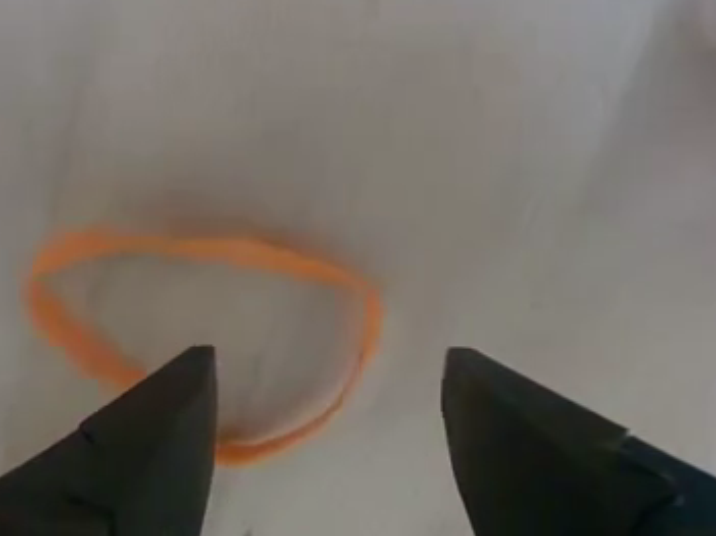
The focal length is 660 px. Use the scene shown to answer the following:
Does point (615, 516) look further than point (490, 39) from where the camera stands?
No

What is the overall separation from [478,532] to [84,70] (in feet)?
0.321

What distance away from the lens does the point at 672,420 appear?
0.477 feet

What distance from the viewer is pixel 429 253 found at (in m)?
0.128

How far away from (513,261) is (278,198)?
0.046 metres

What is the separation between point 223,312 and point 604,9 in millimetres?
86

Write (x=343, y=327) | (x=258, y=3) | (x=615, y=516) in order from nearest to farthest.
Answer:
(x=615, y=516) → (x=258, y=3) → (x=343, y=327)

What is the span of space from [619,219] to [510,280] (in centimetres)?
2.2

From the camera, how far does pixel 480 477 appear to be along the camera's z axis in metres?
0.093

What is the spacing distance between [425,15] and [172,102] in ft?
0.152

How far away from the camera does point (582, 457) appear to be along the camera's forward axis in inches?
2.86

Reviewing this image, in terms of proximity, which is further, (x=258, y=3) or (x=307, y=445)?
(x=307, y=445)

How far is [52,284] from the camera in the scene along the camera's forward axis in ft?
0.399

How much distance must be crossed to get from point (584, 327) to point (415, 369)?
0.034m

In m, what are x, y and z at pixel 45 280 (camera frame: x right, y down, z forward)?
(-0.061, 0.002, 0.121)

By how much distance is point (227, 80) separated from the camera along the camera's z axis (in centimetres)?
11.4

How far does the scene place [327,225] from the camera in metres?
0.124

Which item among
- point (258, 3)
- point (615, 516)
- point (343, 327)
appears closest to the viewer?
point (615, 516)

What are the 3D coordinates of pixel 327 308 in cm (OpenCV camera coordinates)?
(-0.6, 0.8, 12.9)

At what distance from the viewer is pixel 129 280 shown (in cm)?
12.3

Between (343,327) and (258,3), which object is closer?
(258,3)

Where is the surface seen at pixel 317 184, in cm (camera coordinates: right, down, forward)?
(-0.8, -1.5, 12.2)

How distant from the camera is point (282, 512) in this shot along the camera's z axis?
0.143m
